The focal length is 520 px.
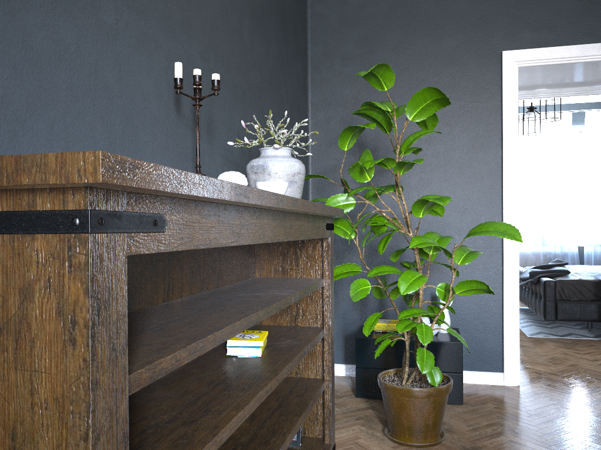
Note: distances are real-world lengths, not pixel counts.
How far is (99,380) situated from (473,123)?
3.41m

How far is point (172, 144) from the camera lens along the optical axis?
5.89 feet

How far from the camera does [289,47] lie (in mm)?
3354

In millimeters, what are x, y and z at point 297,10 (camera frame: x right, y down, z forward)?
(-22, -1537, 3579)

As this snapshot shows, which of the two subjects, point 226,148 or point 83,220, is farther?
point 226,148

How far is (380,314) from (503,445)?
0.87 meters

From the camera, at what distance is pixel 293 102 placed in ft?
11.4

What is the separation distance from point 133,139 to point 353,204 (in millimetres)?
1428

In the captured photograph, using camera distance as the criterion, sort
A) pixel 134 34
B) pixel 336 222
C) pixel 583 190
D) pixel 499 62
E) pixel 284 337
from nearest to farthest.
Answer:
pixel 134 34 < pixel 284 337 < pixel 336 222 < pixel 499 62 < pixel 583 190

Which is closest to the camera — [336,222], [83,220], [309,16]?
[83,220]

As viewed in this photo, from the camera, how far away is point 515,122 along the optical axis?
139 inches

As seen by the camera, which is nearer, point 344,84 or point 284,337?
point 284,337

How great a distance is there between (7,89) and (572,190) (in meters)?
8.00

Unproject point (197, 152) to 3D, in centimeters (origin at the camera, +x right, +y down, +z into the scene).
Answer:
(-33, -26, 168)

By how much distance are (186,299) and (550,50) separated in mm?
3044

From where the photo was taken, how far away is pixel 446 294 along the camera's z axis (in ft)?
8.86

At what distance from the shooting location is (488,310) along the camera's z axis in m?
3.60

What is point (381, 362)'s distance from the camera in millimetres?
3246

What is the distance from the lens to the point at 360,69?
3.79 meters

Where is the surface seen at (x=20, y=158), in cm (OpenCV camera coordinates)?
(-35, -9, 65)

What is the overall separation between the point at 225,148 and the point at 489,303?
7.45 feet

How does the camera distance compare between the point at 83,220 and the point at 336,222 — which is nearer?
the point at 83,220

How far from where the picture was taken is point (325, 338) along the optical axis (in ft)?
7.83
